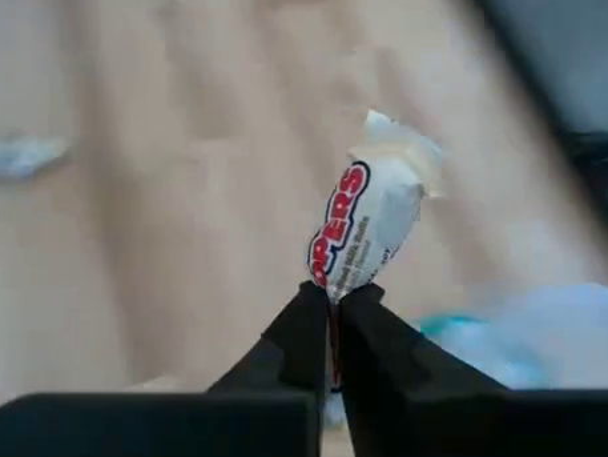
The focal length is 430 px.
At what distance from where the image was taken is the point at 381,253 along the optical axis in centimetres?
10.0

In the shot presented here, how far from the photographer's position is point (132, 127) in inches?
10.56

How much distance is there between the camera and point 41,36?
278 mm

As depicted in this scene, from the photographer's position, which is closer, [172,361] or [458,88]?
[172,361]

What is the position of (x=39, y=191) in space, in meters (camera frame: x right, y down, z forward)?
(-0.149, -0.021, 0.238)

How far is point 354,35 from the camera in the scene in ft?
1.141

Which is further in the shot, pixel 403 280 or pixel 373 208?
pixel 403 280

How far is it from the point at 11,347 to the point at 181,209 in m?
0.110

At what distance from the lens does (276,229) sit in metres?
0.265

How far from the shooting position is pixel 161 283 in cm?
23.6

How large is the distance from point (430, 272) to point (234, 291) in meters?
0.126

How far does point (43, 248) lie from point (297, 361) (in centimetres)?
21.3

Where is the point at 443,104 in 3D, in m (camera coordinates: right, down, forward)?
(0.109, -0.096, 0.340)

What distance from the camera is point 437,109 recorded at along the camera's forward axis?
1.103 feet

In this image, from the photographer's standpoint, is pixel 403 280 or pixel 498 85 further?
pixel 498 85

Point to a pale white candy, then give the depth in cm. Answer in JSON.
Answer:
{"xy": [375, 212], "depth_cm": 9.9}

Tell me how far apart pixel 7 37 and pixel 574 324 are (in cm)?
41.4

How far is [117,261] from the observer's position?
0.767ft
